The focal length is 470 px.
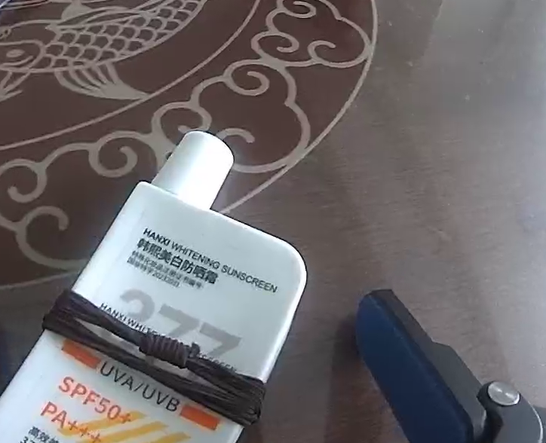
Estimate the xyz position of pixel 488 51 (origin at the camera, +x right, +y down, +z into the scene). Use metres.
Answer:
(0.111, -0.078, 0.203)

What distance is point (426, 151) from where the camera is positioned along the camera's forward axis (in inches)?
6.39

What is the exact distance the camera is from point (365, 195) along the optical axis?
0.486 ft

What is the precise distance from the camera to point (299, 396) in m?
0.115

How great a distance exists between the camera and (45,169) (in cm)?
13.2

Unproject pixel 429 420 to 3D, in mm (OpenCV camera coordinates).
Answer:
(34, 41, 87)

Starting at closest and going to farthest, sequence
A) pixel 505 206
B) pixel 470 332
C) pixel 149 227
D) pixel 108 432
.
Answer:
pixel 108 432
pixel 149 227
pixel 470 332
pixel 505 206

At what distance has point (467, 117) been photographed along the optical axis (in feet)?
0.577

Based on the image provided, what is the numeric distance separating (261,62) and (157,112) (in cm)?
4.7

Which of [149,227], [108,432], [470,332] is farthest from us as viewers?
[470,332]

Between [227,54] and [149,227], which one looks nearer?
[149,227]

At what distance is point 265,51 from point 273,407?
0.128 meters

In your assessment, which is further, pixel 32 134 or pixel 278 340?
pixel 32 134

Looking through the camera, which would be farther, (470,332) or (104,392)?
(470,332)

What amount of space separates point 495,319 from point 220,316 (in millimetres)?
90

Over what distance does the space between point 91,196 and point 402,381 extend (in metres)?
0.100

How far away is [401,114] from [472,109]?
37mm

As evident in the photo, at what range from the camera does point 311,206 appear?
5.63 inches

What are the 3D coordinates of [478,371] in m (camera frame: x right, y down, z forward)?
(0.063, 0.045, 0.126)

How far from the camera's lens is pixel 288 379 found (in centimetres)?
11.7

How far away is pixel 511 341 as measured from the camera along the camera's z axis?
0.132m

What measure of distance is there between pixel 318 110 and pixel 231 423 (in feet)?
0.363

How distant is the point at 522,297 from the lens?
0.140 m
